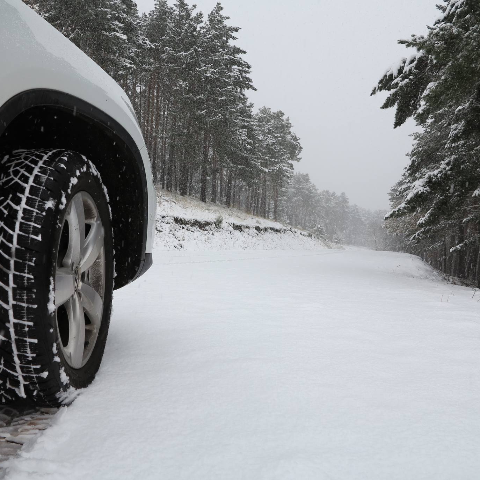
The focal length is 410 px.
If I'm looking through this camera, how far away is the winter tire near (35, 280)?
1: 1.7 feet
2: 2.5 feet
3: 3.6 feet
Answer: 3
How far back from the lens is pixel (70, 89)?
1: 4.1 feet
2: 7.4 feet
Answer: 1
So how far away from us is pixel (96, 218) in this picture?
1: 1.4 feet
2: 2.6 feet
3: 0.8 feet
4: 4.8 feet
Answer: 4
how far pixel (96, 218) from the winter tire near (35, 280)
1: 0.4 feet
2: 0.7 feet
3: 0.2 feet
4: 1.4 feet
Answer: 4
